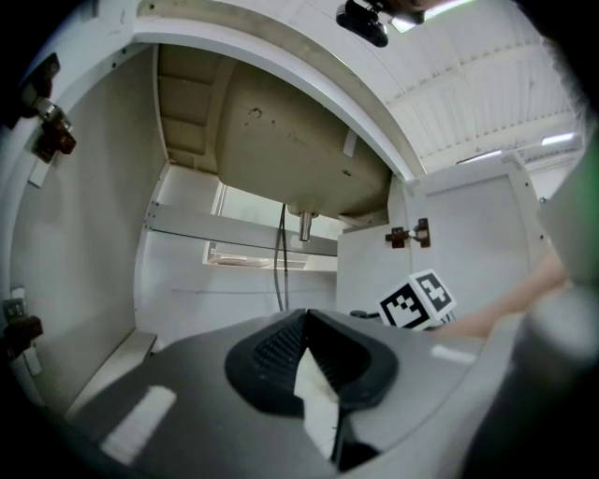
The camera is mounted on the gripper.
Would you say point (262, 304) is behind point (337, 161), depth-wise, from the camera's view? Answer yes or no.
yes
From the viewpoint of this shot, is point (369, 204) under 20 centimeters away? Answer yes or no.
no
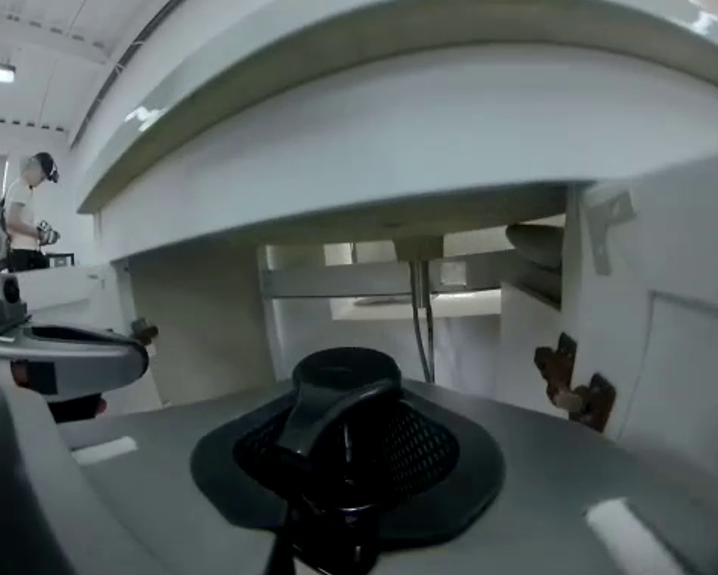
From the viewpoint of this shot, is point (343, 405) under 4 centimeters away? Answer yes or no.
no
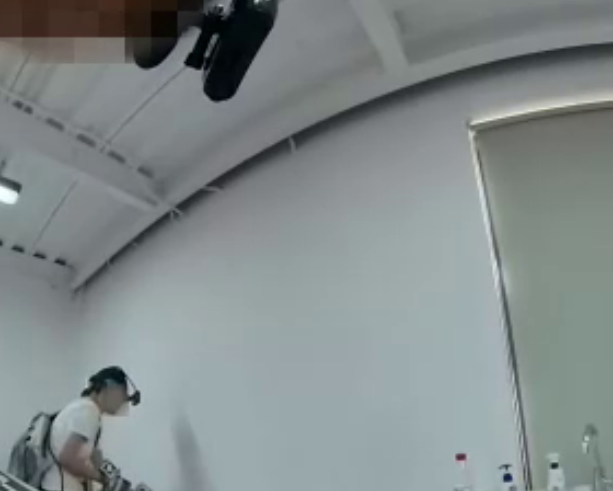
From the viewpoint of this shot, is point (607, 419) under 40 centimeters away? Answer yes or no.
no
